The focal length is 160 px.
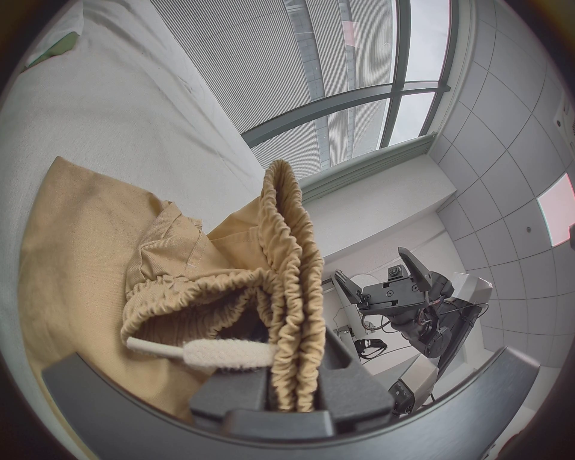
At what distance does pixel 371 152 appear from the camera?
1.618 metres

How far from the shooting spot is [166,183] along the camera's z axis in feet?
0.638

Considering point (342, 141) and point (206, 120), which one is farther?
point (342, 141)

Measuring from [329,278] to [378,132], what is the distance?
2.085m

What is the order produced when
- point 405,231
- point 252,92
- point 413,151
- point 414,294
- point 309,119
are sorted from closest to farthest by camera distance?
point 414,294, point 252,92, point 309,119, point 413,151, point 405,231

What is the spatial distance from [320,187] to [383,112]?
1.148 m

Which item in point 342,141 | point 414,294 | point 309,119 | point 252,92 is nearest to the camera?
point 414,294

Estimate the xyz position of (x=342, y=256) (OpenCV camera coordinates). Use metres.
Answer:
(0.853, 0.408, 2.288)

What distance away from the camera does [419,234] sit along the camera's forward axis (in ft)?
7.291

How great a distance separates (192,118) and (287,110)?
1.061m

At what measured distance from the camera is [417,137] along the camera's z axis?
5.640ft

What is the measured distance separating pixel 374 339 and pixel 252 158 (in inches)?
103.26

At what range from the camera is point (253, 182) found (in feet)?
2.522

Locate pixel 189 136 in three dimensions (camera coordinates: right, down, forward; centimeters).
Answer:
(-23.1, -22.3, 29.6)

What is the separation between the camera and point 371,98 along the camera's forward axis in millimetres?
1011

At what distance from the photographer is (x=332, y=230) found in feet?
6.240

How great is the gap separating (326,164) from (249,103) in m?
1.089

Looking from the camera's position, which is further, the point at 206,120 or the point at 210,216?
the point at 206,120

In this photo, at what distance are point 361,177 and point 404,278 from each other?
2.052m

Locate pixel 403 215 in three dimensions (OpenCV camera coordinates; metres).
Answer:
(1.538, -0.194, 1.747)

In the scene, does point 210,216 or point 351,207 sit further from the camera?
point 351,207

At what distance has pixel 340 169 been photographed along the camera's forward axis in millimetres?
1644

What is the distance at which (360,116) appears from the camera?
1.246m
